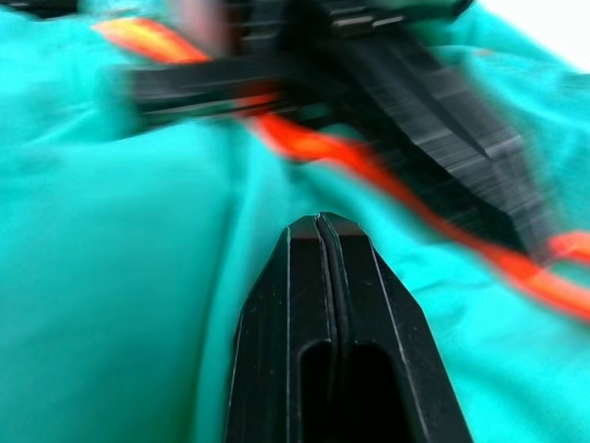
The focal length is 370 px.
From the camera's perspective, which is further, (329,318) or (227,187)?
(227,187)

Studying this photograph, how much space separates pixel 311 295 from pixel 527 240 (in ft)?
0.196

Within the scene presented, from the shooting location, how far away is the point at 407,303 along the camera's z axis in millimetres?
65

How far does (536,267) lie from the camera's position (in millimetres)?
90

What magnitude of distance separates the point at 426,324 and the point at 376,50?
7.9cm

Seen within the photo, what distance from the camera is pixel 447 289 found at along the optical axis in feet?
0.283

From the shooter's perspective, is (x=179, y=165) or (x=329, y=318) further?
(x=179, y=165)

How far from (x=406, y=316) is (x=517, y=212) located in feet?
0.155

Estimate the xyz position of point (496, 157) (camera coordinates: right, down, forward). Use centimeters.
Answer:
(4.9, -1.6, 9.0)

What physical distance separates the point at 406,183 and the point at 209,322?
0.200ft

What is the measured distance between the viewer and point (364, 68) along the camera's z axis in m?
0.102

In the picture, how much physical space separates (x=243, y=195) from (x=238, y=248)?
16 mm

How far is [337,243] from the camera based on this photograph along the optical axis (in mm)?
73

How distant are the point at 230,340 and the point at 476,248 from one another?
0.210 ft

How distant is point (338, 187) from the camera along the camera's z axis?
98 millimetres

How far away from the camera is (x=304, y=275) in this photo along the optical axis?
0.066m

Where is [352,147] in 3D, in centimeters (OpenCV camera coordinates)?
(1.6, -2.1, 10.4)

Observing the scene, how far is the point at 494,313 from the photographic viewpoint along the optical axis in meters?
0.085

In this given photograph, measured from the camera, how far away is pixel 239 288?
75 mm

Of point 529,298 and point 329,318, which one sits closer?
point 329,318

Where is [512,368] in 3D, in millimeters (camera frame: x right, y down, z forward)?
(45, 30, 76)
